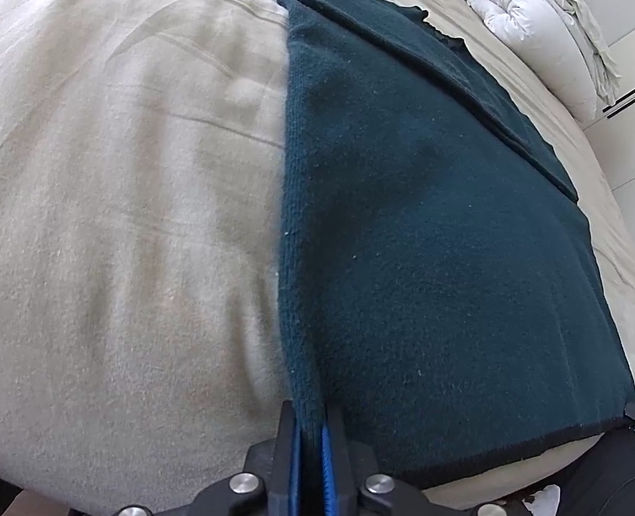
which farther the dark teal knit garment near (426, 260) or the point at (223, 454) - The dark teal knit garment near (426, 260)
the point at (440, 201) z distance from camera - 8.5 inches
camera depth of the cream bed cover near (66, 171) - 4.1 inches
farthest of the point at (285, 0) and the point at (239, 55) - The point at (285, 0)
Euclidean distance the cream bed cover near (66, 171) to the point at (440, 201) - 7.7 inches
